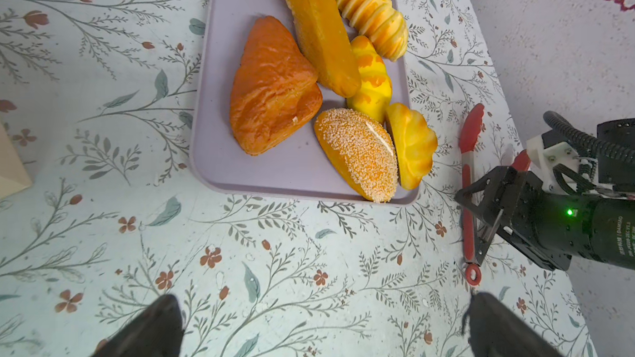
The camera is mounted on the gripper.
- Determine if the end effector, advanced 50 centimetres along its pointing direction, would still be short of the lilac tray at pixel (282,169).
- nope
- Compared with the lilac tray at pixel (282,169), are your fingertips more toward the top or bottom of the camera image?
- The fingertips are closer to the bottom edge than the lilac tray at pixel (282,169).
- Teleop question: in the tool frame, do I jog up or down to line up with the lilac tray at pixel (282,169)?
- You'd move down.
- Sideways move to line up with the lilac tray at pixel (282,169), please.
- I'd say 44 millimetres left.
